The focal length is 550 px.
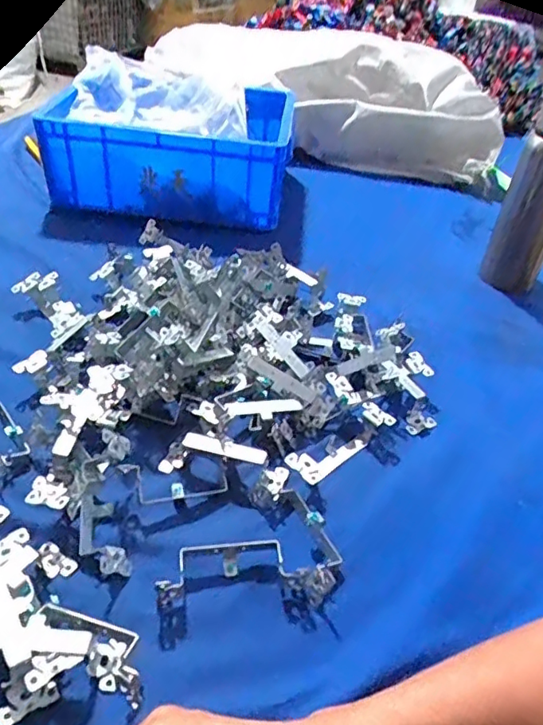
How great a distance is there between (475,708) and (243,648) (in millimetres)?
150

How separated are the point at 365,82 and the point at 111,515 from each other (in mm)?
796

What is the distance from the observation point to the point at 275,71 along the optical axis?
90.6 cm

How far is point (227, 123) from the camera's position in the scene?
2.484 ft

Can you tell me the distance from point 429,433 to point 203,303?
9.84 inches

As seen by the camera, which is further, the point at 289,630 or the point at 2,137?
the point at 2,137

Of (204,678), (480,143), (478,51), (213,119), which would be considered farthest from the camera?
(478,51)

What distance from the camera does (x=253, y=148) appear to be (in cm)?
69.9

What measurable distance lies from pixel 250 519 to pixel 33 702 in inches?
7.29

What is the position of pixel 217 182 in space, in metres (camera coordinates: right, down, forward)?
(-0.072, -0.243, 0.741)

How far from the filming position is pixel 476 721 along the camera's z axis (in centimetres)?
28.8

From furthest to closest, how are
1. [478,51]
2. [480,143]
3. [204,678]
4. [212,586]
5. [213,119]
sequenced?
[478,51]
[480,143]
[213,119]
[212,586]
[204,678]

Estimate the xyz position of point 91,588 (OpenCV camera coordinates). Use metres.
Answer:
(-0.127, 0.159, 0.388)

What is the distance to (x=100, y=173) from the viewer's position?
2.434 ft

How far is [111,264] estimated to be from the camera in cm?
63.1

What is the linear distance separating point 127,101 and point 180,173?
165mm

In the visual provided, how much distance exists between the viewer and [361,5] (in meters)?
1.284

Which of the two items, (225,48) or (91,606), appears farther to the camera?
(225,48)

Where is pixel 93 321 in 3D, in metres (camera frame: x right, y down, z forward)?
(-0.181, -0.042, 0.560)

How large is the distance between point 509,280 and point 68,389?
1.907 ft

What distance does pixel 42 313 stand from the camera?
1.967 ft

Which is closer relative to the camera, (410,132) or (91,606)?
(91,606)

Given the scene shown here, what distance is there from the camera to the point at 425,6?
1.297m
